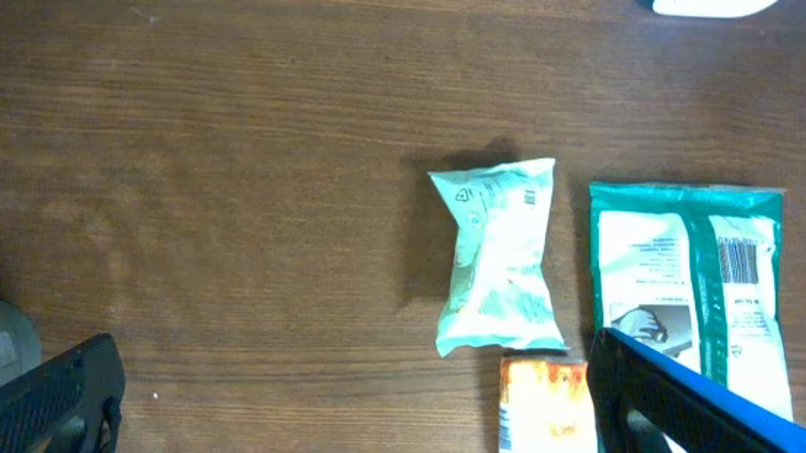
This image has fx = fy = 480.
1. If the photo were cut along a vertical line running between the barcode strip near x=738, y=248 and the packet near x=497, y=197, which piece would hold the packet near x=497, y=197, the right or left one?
left
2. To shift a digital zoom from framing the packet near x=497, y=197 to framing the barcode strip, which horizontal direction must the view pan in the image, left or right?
right
